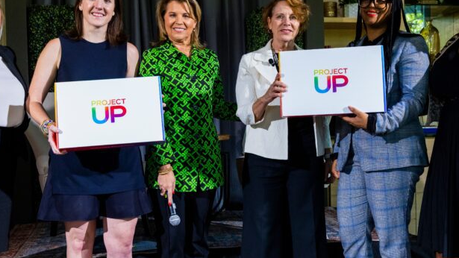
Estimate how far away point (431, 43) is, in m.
5.05
